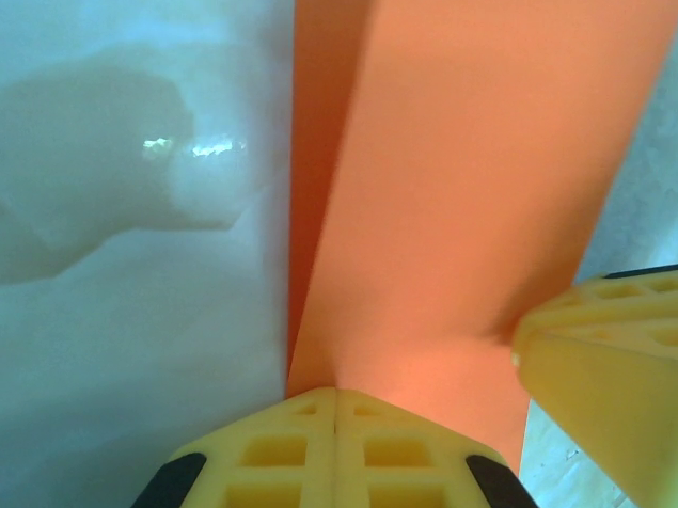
### Range to the glossy pale table near (126, 317)?
[A] 0.193 m [B] 0.038 m [C] 0.112 m [D] 0.065 m
D

### What's the range from the camera to point (207, 327)?
[A] 0.073 m [B] 0.010 m [C] 0.020 m [D] 0.038 m
A

### Give me the range from the camera to point (361, 153).
[A] 0.032 m [B] 0.051 m [C] 0.079 m [D] 0.021 m
C

